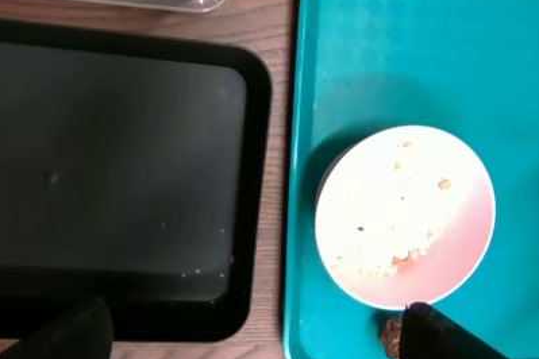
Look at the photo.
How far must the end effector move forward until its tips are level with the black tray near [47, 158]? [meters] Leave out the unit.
0.185
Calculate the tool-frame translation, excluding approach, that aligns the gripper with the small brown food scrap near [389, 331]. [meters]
right by 0.097 / down by 0.180
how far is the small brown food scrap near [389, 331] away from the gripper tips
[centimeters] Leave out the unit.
26.3
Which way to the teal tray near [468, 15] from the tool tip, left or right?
right
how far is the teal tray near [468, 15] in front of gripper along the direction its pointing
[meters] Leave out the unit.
0.258
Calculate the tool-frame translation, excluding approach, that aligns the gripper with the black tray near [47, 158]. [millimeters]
left by 136 / down by 49
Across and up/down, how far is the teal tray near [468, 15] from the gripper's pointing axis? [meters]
right by 0.151 / up by 0.031
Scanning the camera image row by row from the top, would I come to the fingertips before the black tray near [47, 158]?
no
